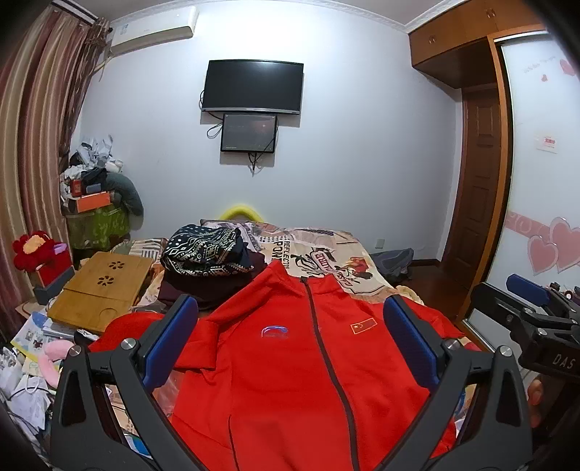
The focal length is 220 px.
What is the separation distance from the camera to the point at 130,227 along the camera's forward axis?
1557 millimetres

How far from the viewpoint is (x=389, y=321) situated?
99 mm

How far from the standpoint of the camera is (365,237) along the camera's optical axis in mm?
1899

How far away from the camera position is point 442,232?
2.017 metres

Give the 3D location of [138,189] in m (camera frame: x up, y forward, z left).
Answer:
(0.362, 1.480, 1.246)

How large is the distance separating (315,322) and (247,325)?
0.518 feet

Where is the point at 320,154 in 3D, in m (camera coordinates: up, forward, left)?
(0.609, 1.613, -0.221)

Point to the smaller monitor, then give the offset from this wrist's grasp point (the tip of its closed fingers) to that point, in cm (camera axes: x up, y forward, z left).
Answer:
(248, 132), offset (74.7, 129.2, 29.5)

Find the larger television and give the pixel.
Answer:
[252, 86]

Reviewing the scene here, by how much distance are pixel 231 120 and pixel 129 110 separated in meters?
0.943

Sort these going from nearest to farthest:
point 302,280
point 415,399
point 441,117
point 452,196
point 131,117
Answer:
point 415,399 < point 302,280 < point 131,117 < point 441,117 < point 452,196

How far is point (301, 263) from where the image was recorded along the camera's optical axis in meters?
0.855

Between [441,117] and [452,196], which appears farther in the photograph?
[452,196]

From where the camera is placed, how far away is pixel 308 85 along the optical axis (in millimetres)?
1421

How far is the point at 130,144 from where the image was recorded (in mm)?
1355

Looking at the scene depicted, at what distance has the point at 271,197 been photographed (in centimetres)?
167.5

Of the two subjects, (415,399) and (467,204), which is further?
(467,204)

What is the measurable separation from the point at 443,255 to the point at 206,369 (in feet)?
8.005

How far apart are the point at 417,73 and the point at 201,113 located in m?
1.962
